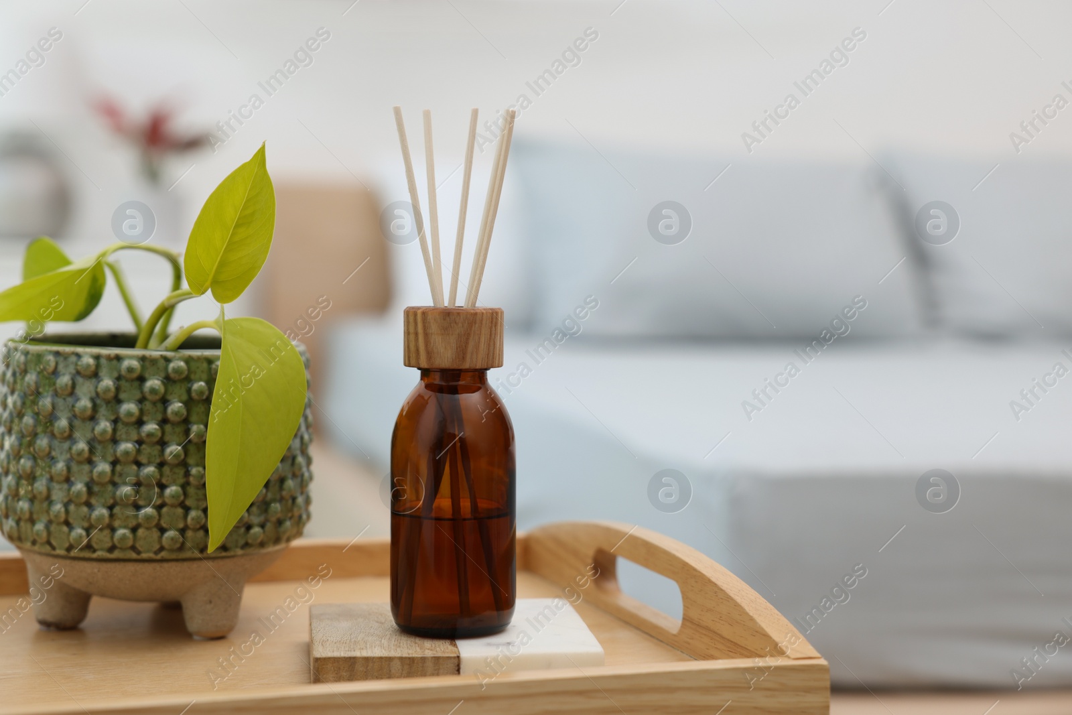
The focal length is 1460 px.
Estimate the distance from the camera to the wooden bottle cap @ <453, 338>. Write numbers in words. Twenty-four inches
How far would I have to move to get from the reed diffuser bottle @ <451, 433> to the point at <250, 356> in a straight line? Write numbers in words. Three inches
Work out how far the wooden coaster block @ <418, 656> is from the camera's viewpoint. Write numbers in words. Twenty-three inches
How far does the wooden bottle cap @ <453, 338> sit from the wooden coaster block @ <418, 656>? Write numbers in words. Five inches
Depth of the reed diffuser bottle @ <451, 433> from the viewer? Write numbers in words. Twenty-four inches
